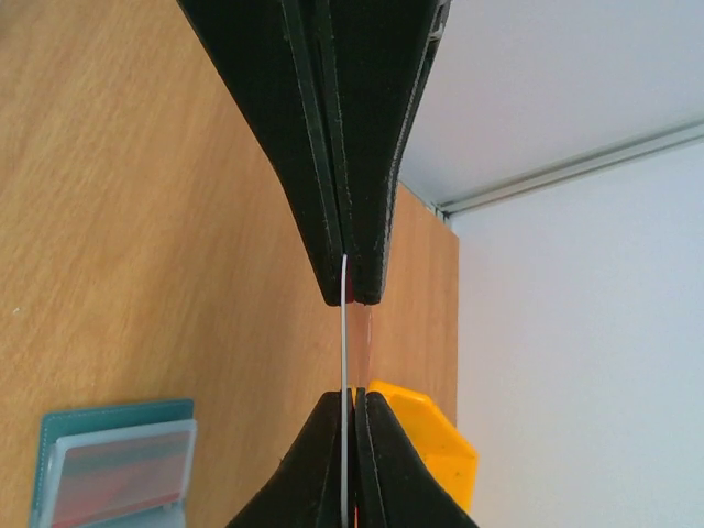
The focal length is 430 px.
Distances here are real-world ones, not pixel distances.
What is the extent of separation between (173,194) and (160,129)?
6.2 cm

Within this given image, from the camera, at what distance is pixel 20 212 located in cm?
30.0

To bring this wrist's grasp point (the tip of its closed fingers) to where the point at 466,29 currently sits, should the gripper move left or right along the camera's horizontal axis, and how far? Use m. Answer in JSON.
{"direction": "right", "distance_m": 0.145}

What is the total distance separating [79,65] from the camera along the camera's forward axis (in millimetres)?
354

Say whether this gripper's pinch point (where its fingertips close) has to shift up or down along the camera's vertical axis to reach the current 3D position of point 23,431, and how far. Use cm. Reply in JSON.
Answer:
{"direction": "down", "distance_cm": 7.7}

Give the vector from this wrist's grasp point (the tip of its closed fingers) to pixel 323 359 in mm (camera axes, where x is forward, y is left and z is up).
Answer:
(399, 29, -78)

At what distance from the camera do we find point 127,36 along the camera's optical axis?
391mm

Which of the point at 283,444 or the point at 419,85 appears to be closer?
the point at 419,85

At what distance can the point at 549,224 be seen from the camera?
0.716 metres

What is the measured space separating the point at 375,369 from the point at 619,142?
0.509m

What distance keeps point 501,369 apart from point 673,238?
0.985ft

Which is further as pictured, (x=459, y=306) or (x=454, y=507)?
(x=459, y=306)

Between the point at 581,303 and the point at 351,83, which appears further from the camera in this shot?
the point at 581,303

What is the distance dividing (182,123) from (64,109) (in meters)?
0.102

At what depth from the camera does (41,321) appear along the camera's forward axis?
0.972ft

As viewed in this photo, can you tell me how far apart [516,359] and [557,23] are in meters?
0.459

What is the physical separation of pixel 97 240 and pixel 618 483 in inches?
24.53

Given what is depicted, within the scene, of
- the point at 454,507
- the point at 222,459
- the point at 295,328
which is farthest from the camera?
the point at 295,328

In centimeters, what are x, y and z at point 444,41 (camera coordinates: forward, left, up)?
(54.9, -12.3, 28.1)

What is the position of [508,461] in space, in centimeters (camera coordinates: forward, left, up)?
(61.1, -22.8, -28.6)

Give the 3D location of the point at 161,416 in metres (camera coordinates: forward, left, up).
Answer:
(0.330, 0.144, -0.119)

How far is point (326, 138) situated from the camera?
0.081m

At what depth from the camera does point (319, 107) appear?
7.7 cm

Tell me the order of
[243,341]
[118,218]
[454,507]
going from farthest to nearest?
[243,341] > [118,218] > [454,507]

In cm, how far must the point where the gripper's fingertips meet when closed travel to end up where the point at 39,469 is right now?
28.7

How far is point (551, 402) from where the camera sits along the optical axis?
1.982 ft

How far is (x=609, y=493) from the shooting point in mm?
519
